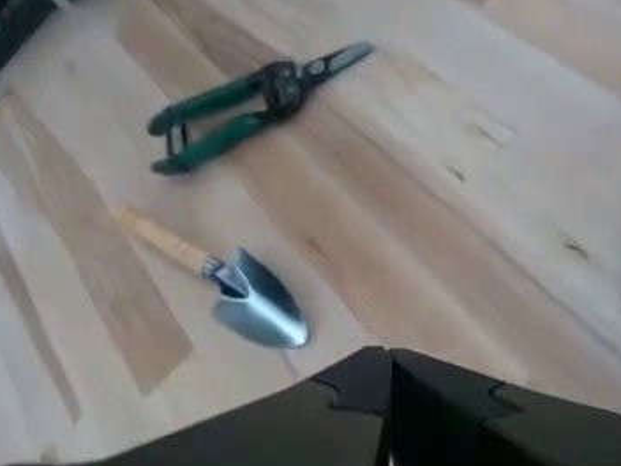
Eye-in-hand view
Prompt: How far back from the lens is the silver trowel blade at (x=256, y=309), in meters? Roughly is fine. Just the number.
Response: 0.33

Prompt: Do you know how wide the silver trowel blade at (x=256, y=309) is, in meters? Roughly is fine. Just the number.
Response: 0.04

